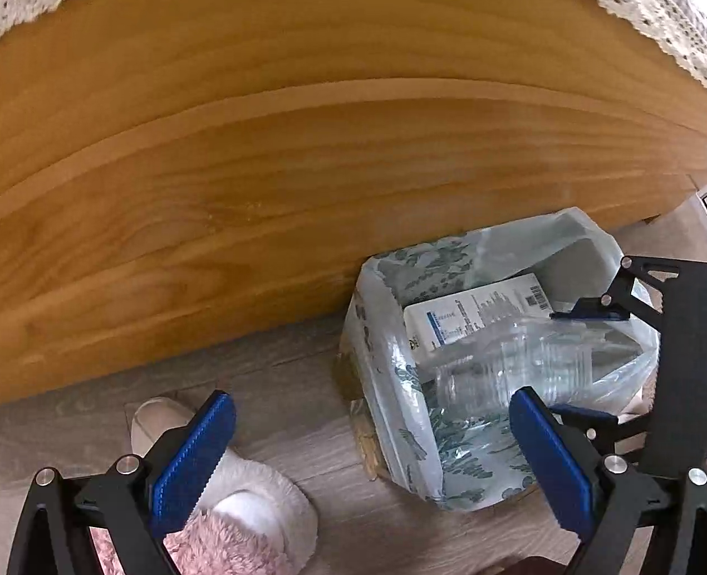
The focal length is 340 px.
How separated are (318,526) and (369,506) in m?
0.07

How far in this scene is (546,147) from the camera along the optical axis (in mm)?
179

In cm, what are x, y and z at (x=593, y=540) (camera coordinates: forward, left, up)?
(3.9, -4.5, -4.8)

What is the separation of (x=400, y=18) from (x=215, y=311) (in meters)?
0.24

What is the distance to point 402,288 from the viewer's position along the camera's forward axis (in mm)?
303

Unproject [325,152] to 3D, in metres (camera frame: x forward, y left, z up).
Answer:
(0.138, 0.012, 0.057)

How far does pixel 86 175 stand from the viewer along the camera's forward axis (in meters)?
0.09

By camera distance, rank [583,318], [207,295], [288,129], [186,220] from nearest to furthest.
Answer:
[288,129] < [186,220] < [583,318] < [207,295]

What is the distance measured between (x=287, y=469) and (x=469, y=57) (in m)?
0.41

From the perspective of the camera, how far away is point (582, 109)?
0.480ft

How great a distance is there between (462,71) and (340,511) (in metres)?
0.43

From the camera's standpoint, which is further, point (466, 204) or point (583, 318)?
point (466, 204)

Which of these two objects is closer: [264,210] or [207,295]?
[264,210]

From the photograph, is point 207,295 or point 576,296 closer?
point 207,295

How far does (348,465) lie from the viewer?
37.0cm

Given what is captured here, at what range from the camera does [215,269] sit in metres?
0.20

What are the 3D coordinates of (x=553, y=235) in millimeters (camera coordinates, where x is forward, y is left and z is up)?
(314, -209, 56)

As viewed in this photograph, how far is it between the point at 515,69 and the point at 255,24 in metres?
0.11

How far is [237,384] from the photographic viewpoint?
388mm

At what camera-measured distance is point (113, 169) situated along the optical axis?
0.10 m

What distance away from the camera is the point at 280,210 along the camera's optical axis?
0.17 metres

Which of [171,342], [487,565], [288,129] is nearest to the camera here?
[288,129]

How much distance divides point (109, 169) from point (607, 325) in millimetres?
278
